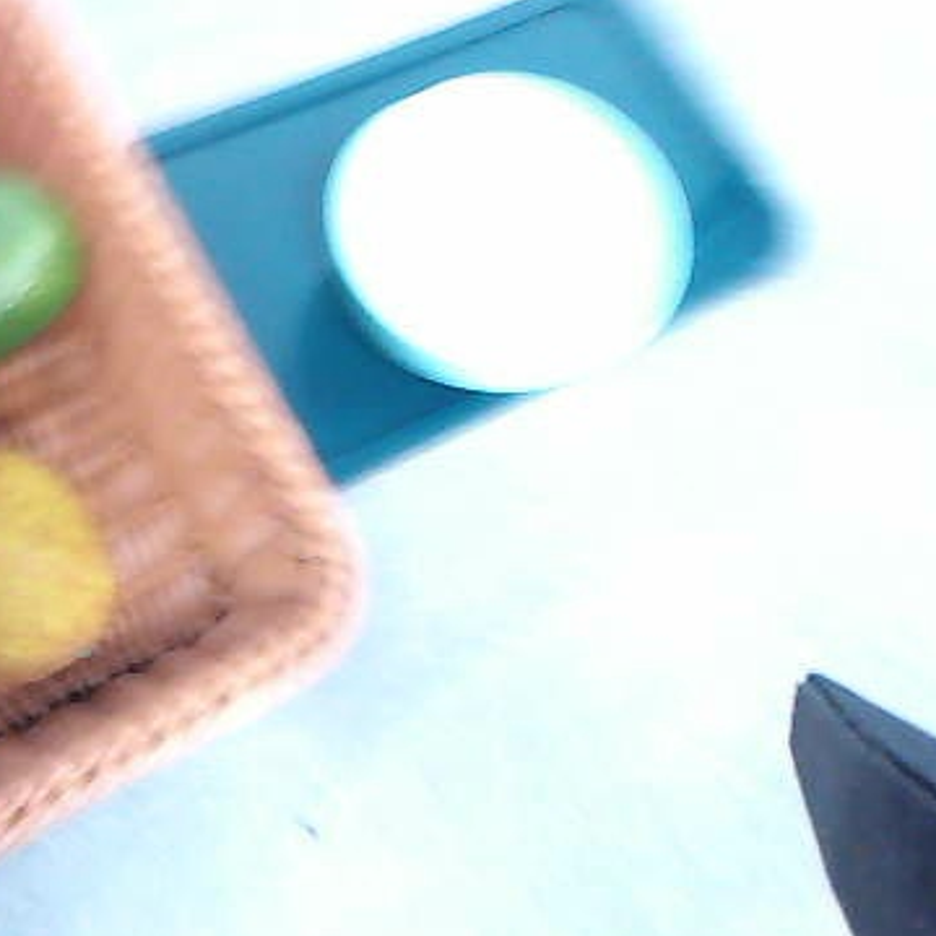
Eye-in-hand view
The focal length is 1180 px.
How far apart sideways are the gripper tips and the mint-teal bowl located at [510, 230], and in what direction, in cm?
Estimate: 5.6 centimeters right.

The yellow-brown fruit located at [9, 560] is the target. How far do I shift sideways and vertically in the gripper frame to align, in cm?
Move 10.4 centimeters left and 8.7 centimeters down.

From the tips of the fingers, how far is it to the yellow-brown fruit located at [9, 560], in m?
0.248 meters.

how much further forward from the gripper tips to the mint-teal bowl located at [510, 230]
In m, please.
About 0.345 meters along the axis.

